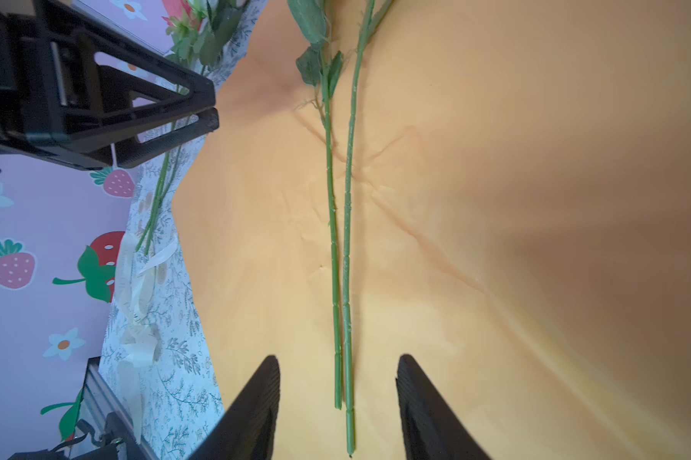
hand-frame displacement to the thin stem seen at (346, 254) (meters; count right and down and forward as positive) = (0.01, 0.03, 0.12)
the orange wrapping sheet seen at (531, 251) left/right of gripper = right
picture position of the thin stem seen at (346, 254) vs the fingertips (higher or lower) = higher
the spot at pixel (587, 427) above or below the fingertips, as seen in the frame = below
